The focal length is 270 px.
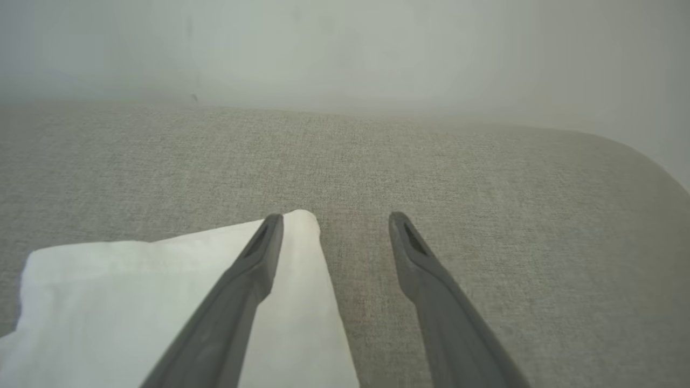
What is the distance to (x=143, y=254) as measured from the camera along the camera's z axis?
124mm

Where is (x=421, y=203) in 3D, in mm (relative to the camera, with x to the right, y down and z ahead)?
(47, -7, 163)

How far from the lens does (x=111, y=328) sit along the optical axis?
0.335 ft

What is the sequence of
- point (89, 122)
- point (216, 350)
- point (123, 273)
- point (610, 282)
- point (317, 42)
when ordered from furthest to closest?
point (317, 42), point (89, 122), point (610, 282), point (123, 273), point (216, 350)

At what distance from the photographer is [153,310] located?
0.362ft

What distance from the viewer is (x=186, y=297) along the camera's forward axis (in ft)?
0.379

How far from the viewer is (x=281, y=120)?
211 mm

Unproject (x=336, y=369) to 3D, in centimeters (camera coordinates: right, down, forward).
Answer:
(-0.4, 6.4, 10.9)

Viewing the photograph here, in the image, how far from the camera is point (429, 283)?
76mm

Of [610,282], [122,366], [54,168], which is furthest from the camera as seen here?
[54,168]

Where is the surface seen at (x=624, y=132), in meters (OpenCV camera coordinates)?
(0.403, -0.120, 0.365)

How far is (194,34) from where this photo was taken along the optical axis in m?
0.290

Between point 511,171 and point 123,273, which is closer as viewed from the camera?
point 123,273

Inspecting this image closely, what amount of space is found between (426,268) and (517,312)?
8.0 cm

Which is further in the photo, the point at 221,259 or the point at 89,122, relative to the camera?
the point at 89,122

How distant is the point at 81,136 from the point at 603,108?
1.852ft

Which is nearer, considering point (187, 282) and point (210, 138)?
point (187, 282)

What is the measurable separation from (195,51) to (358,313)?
351 millimetres

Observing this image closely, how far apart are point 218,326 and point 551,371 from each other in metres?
0.137

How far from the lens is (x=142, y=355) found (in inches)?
3.89

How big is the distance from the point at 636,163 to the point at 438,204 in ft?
0.647

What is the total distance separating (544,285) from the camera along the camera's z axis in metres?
0.136

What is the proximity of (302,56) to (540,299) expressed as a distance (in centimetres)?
32.3
